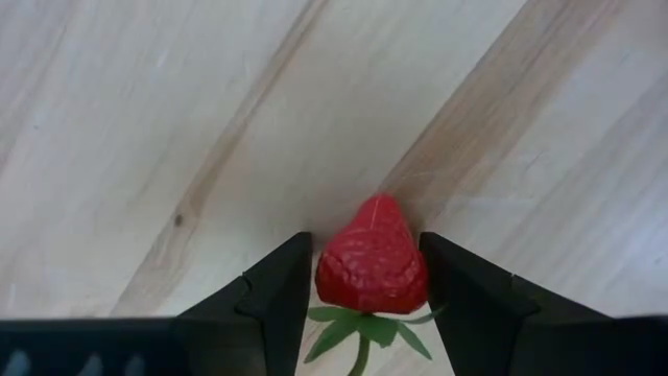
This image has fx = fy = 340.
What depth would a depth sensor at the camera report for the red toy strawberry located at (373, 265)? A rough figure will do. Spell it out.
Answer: Eighty-eight millimetres.
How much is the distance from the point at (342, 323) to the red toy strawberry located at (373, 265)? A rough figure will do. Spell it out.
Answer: Twenty-seven millimetres.
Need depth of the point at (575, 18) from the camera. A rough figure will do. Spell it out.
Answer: Ninety millimetres.
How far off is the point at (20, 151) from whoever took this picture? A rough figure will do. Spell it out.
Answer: Ninety-four millimetres.
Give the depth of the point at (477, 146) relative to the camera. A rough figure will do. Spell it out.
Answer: One hundred millimetres.
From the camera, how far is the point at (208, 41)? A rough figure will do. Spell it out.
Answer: Eighty-seven millimetres.
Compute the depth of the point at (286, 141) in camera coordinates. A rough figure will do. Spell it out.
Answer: Ninety-seven millimetres.
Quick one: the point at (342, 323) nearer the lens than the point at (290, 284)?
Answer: No.
